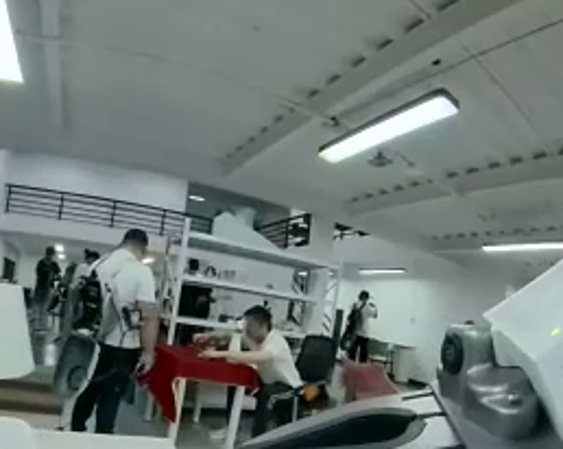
(1) Estimate depth: the point at (173,105). Measure in metres. Tell me briefly.
Solution: 2.91 metres, roughly.
(2) camera to the point at (302,171) distance pls
Measure in metres. Tell me briefly.
Solution: 4.11 metres or so.
(3) Roughly how much farther back than the point at (156,25) is the point at (40,129) in metres? Tell me briefly.
Solution: By about 0.89 metres.
